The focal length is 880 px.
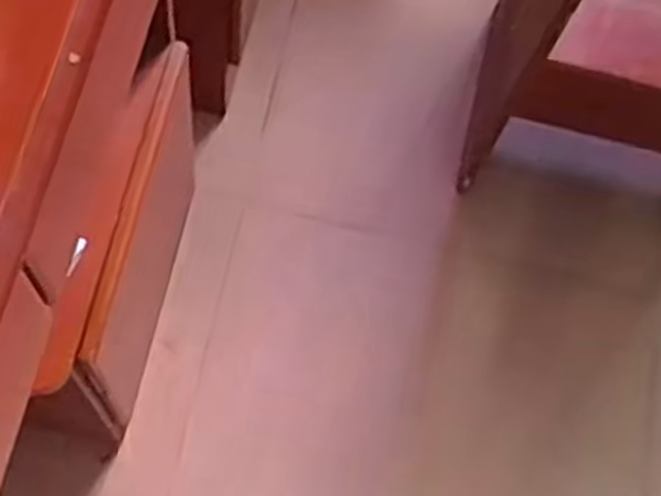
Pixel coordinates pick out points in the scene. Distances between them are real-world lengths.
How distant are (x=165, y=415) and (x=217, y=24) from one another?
51.4 cm

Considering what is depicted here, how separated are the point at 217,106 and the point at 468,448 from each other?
0.60m

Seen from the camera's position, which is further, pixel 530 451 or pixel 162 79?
pixel 530 451

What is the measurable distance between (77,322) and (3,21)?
347 millimetres

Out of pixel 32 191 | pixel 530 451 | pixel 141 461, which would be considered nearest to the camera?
pixel 32 191

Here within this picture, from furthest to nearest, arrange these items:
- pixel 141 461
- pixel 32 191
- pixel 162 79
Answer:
1. pixel 141 461
2. pixel 162 79
3. pixel 32 191

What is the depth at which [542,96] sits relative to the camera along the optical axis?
1.48 metres

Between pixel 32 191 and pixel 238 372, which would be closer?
pixel 32 191

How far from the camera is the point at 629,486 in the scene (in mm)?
1220

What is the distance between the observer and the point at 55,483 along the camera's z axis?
1102 mm

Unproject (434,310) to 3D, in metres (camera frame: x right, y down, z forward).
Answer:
(0.152, 0.093, 1.356)

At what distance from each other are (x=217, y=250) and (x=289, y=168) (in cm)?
15.5

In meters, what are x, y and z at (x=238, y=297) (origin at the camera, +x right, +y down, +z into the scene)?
(-0.129, 0.067, 1.216)

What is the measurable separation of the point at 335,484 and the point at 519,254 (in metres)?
0.56

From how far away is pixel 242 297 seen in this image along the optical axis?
3.994 ft

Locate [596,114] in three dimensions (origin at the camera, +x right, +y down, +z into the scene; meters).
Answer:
(0.406, -0.208, 1.421)

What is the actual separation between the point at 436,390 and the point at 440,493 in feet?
0.47

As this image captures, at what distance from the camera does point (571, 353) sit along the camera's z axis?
1.30 metres

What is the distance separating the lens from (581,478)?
1234 mm

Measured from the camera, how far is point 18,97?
434 mm

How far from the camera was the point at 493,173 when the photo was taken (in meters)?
1.56

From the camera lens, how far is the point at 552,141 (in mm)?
1488

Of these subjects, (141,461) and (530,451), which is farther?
(530,451)
